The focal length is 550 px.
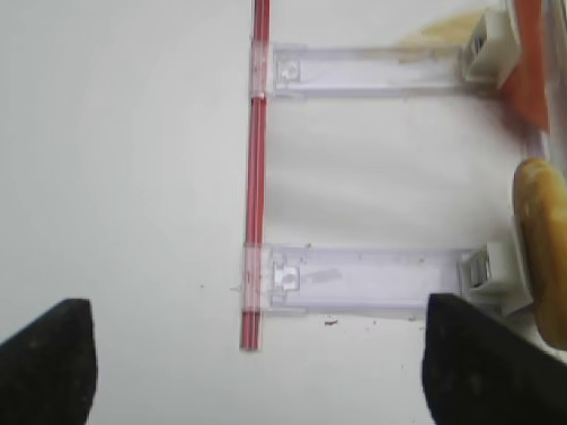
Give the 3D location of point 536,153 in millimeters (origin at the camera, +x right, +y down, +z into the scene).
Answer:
(150, -35, 339)

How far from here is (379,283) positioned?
0.316 m

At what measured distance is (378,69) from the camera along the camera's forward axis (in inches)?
14.22

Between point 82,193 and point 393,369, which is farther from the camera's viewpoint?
point 82,193

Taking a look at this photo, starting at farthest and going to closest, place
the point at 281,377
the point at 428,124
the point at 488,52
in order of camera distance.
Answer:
the point at 428,124 > the point at 488,52 > the point at 281,377

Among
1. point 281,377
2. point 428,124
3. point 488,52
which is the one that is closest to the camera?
point 281,377

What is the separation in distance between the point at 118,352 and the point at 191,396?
0.157 ft

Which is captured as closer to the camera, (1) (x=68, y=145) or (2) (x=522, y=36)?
(2) (x=522, y=36)

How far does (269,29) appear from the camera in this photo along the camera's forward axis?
373mm

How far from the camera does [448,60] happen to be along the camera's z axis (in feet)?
1.188

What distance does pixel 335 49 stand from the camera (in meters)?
0.367

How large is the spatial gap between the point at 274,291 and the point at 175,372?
7.0cm

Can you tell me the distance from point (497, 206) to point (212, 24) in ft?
0.717

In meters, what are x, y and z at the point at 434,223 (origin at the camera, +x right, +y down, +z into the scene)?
(0.088, 0.007, 0.327)

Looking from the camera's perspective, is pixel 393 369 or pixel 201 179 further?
pixel 201 179

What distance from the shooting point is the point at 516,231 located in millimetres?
264

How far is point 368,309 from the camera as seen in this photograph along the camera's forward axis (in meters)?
0.311

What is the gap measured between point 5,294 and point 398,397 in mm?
230

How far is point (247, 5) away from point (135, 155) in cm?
13.1

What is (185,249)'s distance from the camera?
1.066ft

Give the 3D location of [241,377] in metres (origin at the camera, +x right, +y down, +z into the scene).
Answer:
(-0.023, 0.089, 0.301)

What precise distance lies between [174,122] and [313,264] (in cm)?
12.9

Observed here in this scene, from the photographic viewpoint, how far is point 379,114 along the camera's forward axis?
351 mm
